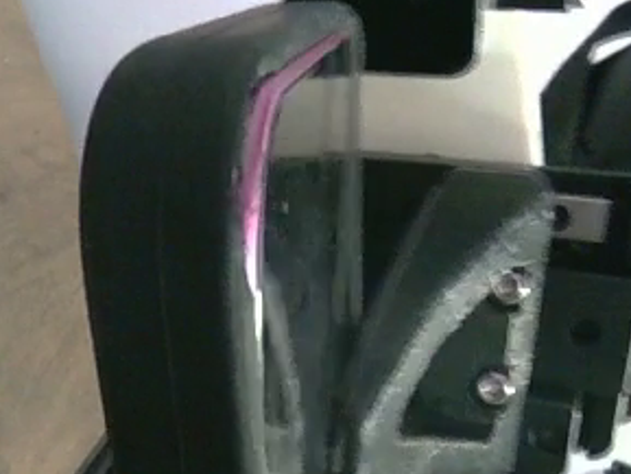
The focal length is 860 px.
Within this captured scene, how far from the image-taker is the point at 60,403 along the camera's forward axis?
58.1cm

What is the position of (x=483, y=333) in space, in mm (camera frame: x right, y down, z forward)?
(34, 20, 177)

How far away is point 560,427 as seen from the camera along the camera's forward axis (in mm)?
189

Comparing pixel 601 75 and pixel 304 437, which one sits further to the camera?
pixel 601 75

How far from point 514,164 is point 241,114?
0.126 meters

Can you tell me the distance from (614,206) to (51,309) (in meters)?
0.497

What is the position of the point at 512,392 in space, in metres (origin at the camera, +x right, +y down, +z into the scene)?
(0.040, 0.032, 0.179)

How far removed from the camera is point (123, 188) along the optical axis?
2.70 inches

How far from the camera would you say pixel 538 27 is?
0.184 metres

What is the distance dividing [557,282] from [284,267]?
118 millimetres

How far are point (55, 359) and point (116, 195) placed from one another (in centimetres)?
55.8

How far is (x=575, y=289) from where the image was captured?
196 millimetres

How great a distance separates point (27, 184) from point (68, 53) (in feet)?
0.647

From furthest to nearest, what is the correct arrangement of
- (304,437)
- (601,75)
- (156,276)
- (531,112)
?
(601,75), (531,112), (304,437), (156,276)

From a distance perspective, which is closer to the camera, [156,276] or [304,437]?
[156,276]

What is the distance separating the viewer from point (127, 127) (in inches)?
2.74

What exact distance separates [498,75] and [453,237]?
47 mm

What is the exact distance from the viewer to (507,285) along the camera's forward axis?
17.3 cm

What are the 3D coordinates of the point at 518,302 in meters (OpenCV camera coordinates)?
(0.040, 0.013, 0.176)

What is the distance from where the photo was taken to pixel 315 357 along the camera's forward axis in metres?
0.117

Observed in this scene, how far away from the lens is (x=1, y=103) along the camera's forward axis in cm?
62.8

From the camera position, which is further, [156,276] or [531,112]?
[531,112]

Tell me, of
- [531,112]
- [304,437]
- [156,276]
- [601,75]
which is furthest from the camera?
[601,75]
